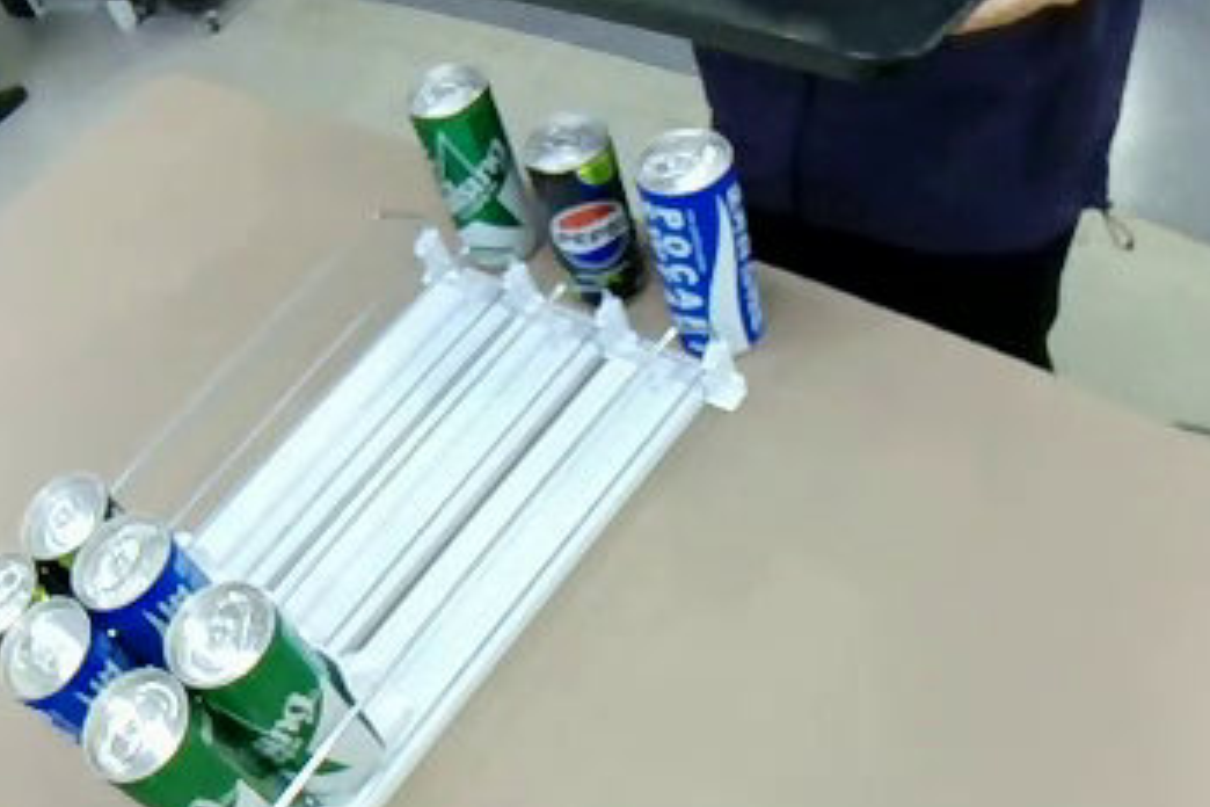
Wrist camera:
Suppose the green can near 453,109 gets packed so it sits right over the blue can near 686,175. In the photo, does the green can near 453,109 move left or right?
right

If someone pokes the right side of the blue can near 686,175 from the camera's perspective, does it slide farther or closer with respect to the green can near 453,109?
closer

